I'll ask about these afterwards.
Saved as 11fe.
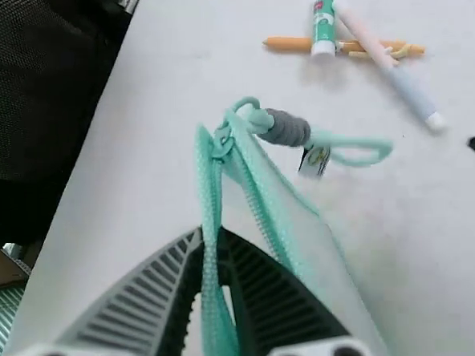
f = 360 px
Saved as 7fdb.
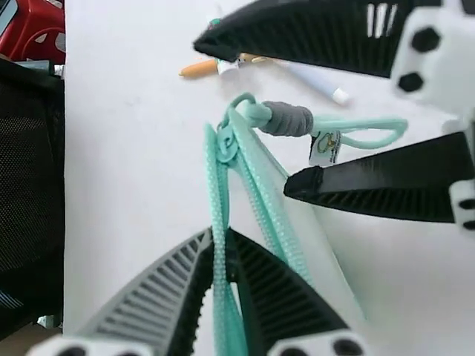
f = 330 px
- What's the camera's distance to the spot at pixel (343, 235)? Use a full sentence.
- The spot at pixel (343, 235) has a depth from the camera of 31.4 cm.
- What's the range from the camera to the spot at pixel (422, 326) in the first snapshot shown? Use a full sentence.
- Measured from the camera, the spot at pixel (422, 326) in the first snapshot shown is 28.4 cm away.
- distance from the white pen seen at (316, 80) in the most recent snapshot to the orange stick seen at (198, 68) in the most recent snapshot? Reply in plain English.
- Straight-line distance, the white pen seen at (316, 80) in the most recent snapshot to the orange stick seen at (198, 68) in the most recent snapshot: 13.3 cm.
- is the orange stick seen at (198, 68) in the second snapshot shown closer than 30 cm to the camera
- no
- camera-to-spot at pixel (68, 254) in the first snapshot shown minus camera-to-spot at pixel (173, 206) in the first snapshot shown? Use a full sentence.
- Along the optical axis, the spot at pixel (68, 254) in the first snapshot shown lies beyond the spot at pixel (173, 206) in the first snapshot shown by 7.1 cm.
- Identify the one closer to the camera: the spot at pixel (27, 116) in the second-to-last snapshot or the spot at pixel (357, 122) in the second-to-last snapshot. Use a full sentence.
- Of the two, the spot at pixel (27, 116) in the second-to-last snapshot and the spot at pixel (357, 122) in the second-to-last snapshot, the one nearest the camera is the spot at pixel (357, 122) in the second-to-last snapshot.
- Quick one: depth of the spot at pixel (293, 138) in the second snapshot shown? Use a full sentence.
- The camera sees the spot at pixel (293, 138) in the second snapshot shown at a depth of 33.2 cm.
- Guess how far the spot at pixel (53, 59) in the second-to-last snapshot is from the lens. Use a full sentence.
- The spot at pixel (53, 59) in the second-to-last snapshot is at a depth of 43.5 cm.
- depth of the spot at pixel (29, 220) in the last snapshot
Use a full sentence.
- Judging by eye, the spot at pixel (29, 220) in the last snapshot is 47.7 cm from the camera.
